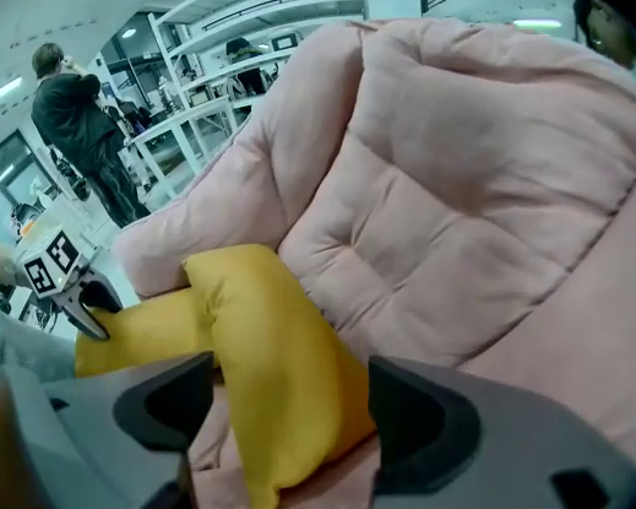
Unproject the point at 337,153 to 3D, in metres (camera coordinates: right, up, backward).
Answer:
(0.037, 0.172, -0.303)

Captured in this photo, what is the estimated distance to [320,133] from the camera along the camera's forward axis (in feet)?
0.920

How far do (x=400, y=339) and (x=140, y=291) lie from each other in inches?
19.25

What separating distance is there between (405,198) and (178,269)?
0.394m

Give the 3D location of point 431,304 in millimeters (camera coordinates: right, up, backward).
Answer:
(132, -55, -195)

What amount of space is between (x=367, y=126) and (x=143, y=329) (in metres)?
0.470

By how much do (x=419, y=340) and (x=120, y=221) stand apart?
66.57 inches

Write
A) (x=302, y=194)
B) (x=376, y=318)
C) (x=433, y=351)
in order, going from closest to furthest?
1. (x=433, y=351)
2. (x=376, y=318)
3. (x=302, y=194)

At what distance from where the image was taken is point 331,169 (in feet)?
1.011

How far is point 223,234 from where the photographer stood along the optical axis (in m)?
0.314

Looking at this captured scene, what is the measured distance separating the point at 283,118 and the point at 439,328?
0.378m

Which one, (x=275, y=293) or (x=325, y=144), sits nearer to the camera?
(x=275, y=293)

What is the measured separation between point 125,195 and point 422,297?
1.543 m

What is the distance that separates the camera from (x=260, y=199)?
32.5 centimetres

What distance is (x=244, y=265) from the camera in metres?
0.233

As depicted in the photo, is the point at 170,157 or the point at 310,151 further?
the point at 170,157

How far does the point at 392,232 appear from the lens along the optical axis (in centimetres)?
24.5

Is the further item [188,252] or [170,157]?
[170,157]

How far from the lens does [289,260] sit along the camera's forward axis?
350 mm

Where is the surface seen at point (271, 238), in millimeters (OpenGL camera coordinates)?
(-92, 33, -362)

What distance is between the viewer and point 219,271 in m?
0.227

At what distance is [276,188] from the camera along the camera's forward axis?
13.08 inches

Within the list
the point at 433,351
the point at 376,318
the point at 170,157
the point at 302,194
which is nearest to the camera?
the point at 433,351
